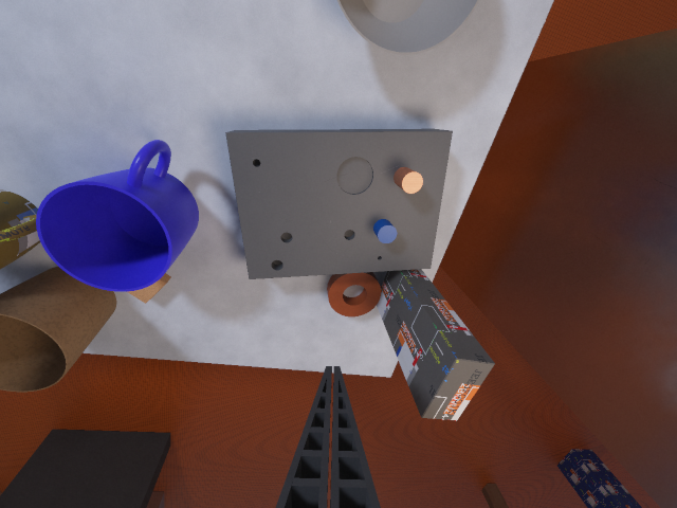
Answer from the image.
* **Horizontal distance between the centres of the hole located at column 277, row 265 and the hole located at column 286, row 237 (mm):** 34
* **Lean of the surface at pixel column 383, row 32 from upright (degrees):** 37
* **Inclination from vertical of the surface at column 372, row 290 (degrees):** 89
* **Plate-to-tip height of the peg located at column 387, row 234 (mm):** 19
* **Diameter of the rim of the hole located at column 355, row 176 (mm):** 36
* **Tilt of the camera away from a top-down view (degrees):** 27
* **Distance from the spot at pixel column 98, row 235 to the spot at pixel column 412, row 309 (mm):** 326
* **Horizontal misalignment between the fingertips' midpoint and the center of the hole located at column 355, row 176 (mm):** 82
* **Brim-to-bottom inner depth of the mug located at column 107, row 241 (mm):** 85
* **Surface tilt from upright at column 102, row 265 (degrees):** 2
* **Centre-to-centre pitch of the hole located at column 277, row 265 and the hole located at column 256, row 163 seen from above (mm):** 108
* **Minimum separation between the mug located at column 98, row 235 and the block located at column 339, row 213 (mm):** 49
